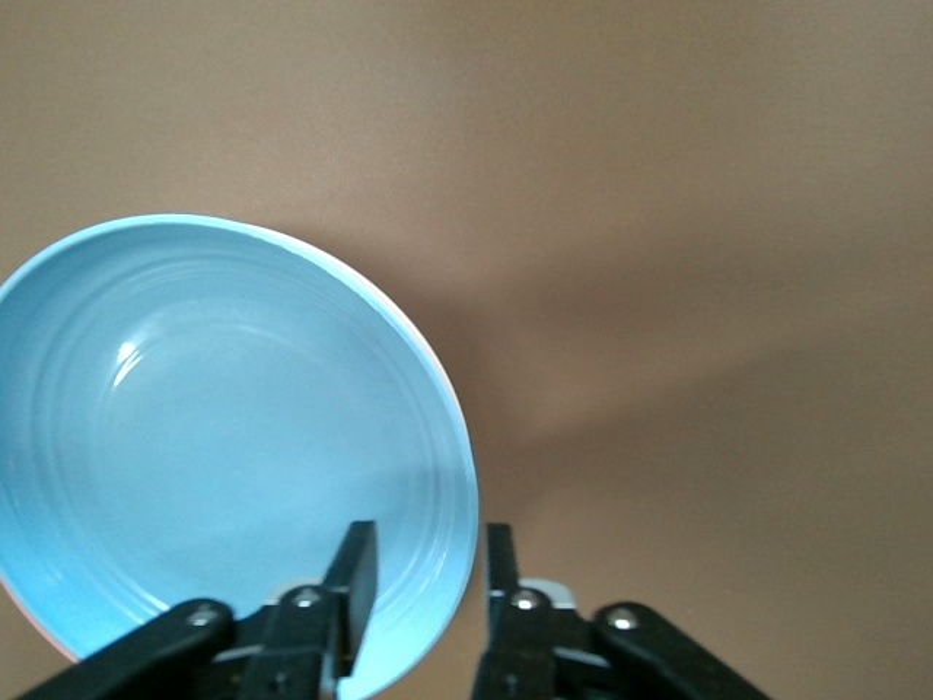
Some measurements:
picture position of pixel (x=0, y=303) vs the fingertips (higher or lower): higher
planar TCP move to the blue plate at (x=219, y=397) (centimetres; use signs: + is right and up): (-9.0, 3.4)
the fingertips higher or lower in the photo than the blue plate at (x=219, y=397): lower
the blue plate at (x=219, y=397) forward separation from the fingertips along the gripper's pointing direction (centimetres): 6.8
